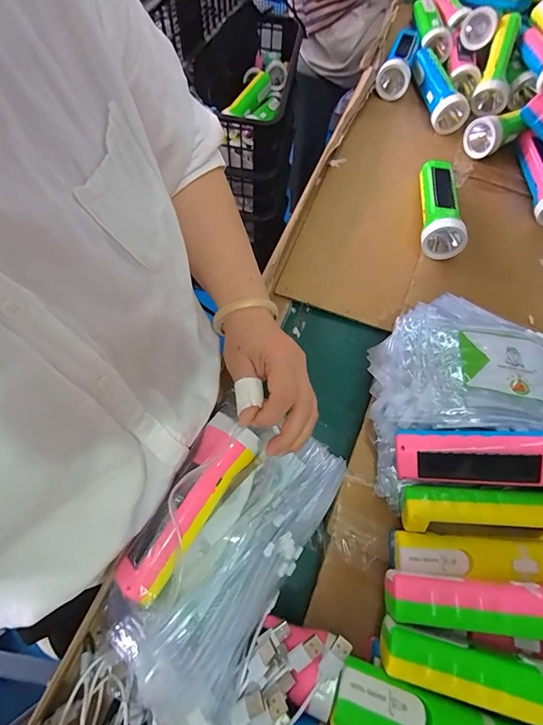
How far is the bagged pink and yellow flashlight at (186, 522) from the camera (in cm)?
32.5
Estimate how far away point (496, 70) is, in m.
0.601
